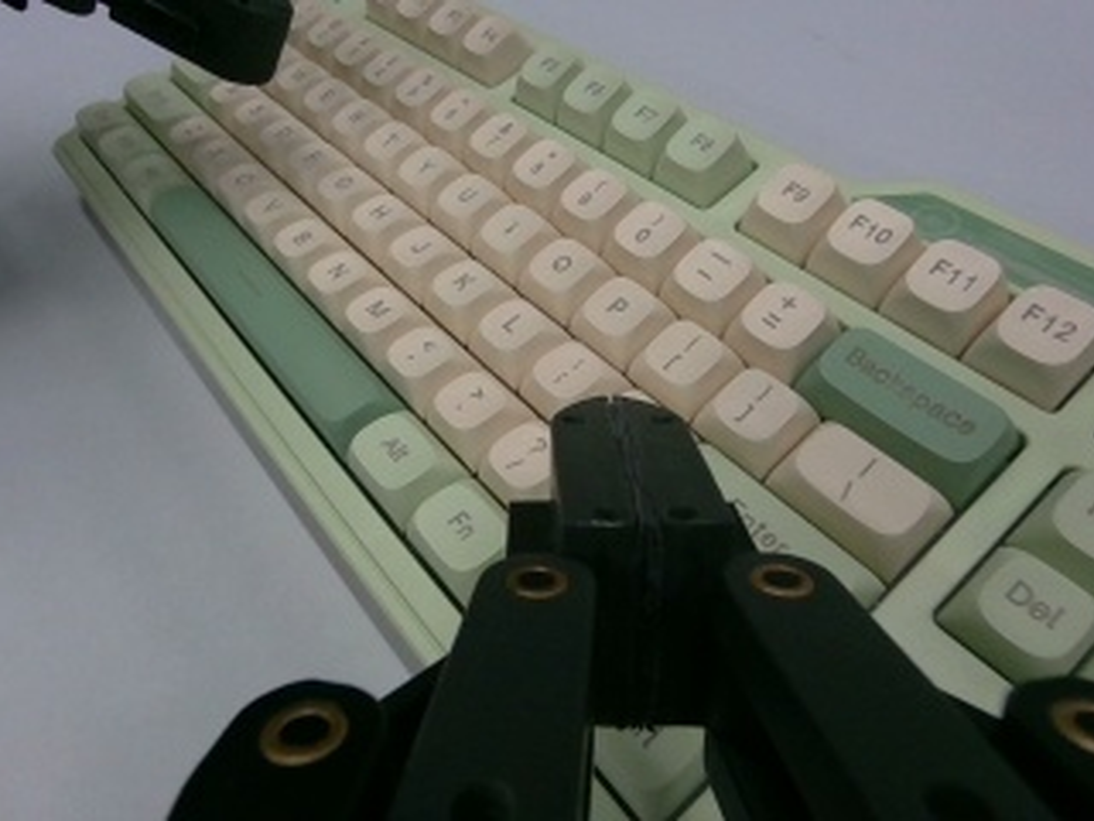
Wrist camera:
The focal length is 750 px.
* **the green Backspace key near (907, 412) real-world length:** 4 cm
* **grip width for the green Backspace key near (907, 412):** 2 cm
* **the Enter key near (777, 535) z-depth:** 13 cm
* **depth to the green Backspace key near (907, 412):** 13 cm
